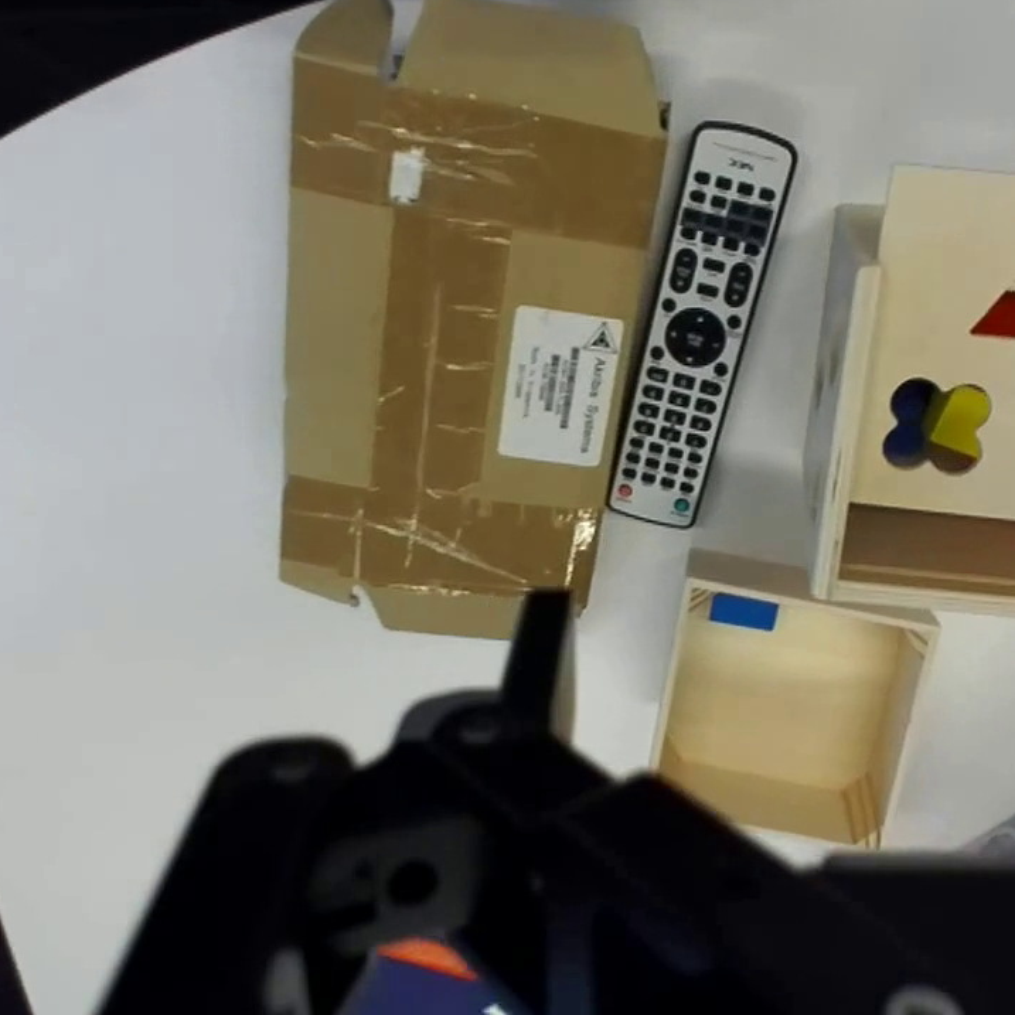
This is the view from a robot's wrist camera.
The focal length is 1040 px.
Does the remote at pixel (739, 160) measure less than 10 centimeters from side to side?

Yep.

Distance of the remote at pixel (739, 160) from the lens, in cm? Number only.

47.3

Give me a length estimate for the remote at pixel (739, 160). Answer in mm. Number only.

201

